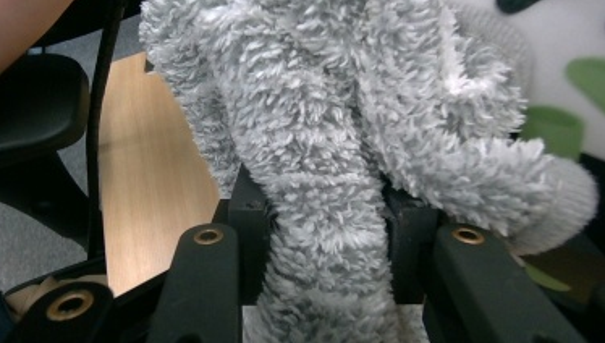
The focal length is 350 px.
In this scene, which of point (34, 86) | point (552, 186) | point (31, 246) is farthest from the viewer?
point (31, 246)

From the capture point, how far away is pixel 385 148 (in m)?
0.08

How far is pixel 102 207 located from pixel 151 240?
2.47 inches

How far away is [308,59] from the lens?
0.08m

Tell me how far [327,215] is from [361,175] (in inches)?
0.48

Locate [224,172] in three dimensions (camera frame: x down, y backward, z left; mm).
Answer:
(0, -106, 24)

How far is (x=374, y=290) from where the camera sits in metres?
0.08

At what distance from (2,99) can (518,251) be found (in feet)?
1.05

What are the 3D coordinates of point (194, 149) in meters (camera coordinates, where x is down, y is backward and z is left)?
(-0.021, -0.336, 0.104)

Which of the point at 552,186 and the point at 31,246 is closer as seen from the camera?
the point at 552,186

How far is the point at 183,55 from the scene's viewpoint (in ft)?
0.29

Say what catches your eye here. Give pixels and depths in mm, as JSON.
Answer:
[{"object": "chair", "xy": [12, 105], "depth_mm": 243}, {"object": "cloth", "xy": [327, 89], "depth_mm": 80}]

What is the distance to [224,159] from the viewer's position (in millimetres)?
104

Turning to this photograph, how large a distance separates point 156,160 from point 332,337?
11.81 inches

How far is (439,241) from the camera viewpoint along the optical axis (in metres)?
0.07

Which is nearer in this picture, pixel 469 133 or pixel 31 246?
pixel 469 133

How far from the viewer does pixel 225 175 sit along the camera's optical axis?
0.349 ft

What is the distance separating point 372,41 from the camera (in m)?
0.08
